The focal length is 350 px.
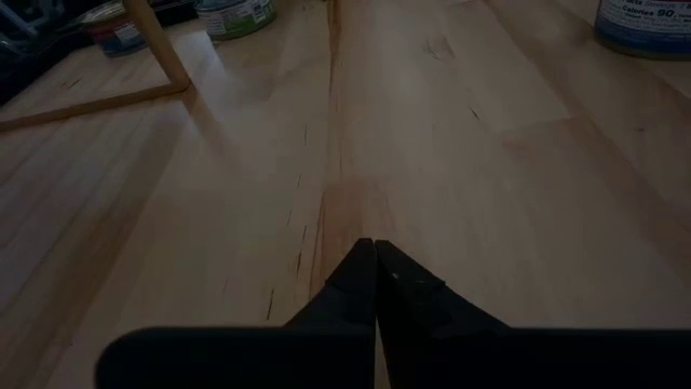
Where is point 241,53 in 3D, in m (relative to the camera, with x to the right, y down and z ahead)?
(-0.104, -0.140, 0.339)

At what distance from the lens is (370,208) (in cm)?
16.5

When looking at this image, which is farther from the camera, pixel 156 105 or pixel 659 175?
pixel 156 105

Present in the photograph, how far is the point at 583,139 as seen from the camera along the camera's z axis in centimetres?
16.5

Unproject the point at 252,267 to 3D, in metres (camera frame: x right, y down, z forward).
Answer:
(-0.043, 0.031, 0.156)

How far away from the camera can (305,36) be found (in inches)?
13.07

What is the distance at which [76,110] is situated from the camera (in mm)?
319

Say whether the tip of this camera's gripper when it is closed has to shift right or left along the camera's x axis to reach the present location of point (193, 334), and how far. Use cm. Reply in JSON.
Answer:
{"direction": "left", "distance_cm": 2.6}

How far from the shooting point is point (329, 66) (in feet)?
0.908

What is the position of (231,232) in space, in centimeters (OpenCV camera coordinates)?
(-5.8, 1.8, 17.3)

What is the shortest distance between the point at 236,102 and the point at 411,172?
16.3 cm

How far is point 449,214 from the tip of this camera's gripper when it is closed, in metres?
0.056

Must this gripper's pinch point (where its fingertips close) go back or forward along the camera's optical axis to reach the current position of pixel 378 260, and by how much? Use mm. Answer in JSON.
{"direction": "back", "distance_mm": 20}

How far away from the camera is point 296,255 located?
15.5 cm

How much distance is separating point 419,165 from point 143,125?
22.7 centimetres

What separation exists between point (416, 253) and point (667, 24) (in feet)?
0.603

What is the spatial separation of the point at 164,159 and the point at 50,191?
8.5cm

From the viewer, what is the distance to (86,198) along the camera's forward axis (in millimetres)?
223

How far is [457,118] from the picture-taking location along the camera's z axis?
0.197m

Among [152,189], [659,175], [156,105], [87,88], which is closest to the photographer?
[659,175]

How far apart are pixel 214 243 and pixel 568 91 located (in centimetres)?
20.6

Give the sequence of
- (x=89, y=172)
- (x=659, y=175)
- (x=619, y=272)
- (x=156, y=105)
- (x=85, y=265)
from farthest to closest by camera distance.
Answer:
(x=156, y=105)
(x=89, y=172)
(x=85, y=265)
(x=659, y=175)
(x=619, y=272)

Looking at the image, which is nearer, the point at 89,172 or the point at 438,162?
the point at 438,162

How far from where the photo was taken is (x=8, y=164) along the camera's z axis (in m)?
0.281

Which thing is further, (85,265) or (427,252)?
(85,265)

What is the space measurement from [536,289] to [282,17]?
1.232ft

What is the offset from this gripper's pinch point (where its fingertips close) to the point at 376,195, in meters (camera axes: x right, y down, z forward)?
(0.004, -0.020, 0.060)
